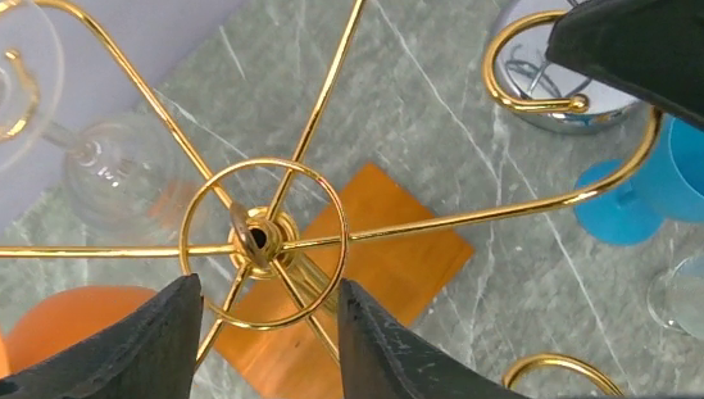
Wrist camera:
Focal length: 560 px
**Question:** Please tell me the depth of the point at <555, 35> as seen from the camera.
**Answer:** About 16.3 cm.

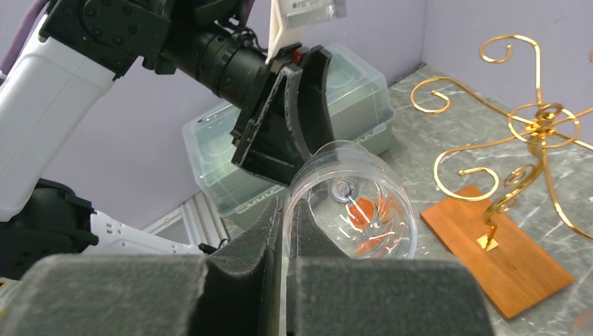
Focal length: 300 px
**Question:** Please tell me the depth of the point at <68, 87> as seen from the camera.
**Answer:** About 24.0 cm.

